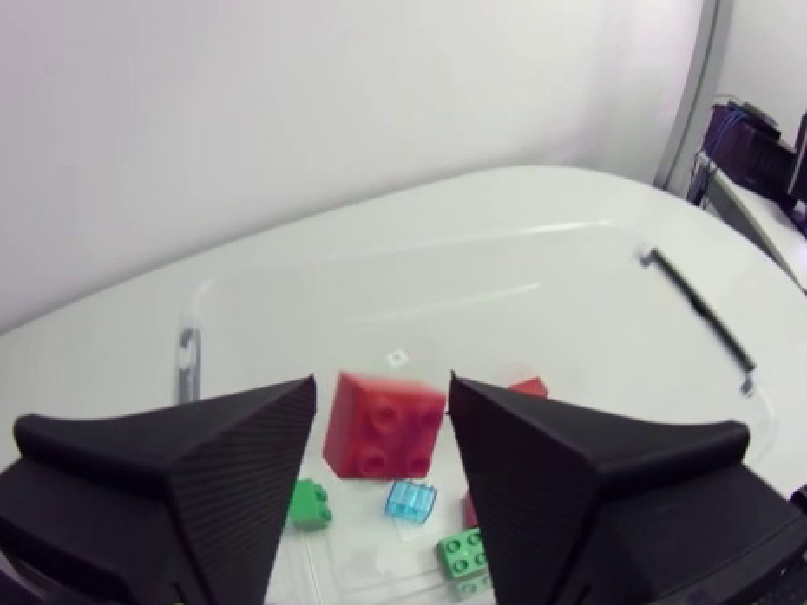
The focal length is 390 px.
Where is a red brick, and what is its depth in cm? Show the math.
Location: (384, 425)
Edge pixels: (329, 420), (435, 441)
Apparent size = √((435 − 329)² + (441 − 420)²) = 108 px
Physical size ≈ 2.9 cm
Distance from the camera = focal length × physical size ÷ apparent size = 390 × 2.9 ÷ 108 = 10.5 cm
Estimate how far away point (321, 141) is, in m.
0.503
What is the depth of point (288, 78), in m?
0.422
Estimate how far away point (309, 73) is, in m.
0.432
